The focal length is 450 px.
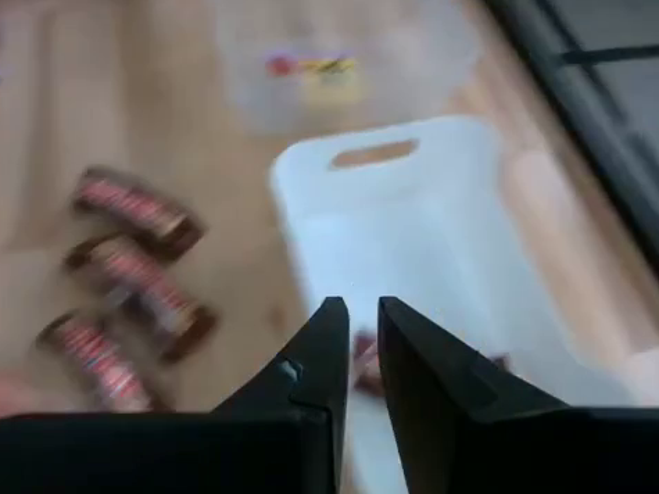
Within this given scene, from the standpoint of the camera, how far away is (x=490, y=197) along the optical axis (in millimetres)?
283

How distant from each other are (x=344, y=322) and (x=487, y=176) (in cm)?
22.0

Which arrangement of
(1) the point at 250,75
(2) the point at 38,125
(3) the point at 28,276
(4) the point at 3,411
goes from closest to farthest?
(4) the point at 3,411 → (3) the point at 28,276 → (2) the point at 38,125 → (1) the point at 250,75

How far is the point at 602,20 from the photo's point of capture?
75.07 inches

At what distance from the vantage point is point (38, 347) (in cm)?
26.8

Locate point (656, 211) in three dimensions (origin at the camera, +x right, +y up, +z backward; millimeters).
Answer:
(251, 27, -342)

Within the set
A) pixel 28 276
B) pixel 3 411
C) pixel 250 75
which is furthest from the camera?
pixel 250 75

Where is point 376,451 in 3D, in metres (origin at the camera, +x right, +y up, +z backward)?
(0.027, -0.116, -0.256)

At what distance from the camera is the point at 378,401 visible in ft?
0.883

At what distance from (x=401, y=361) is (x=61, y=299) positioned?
0.268 meters

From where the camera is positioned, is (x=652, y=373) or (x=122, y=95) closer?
(x=652, y=373)

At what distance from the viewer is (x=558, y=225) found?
0.346 meters

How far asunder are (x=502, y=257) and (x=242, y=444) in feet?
0.898

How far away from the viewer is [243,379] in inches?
10.72

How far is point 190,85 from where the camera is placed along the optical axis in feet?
1.227

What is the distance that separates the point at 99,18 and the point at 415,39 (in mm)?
290

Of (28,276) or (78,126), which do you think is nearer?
(28,276)

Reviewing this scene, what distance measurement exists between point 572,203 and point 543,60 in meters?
0.145

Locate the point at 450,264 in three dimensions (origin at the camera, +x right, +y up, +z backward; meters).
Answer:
(0.084, -0.012, -0.316)

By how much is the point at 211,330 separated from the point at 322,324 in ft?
0.691

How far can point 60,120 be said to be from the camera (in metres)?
0.345

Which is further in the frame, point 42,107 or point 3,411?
point 42,107

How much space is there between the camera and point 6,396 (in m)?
0.254
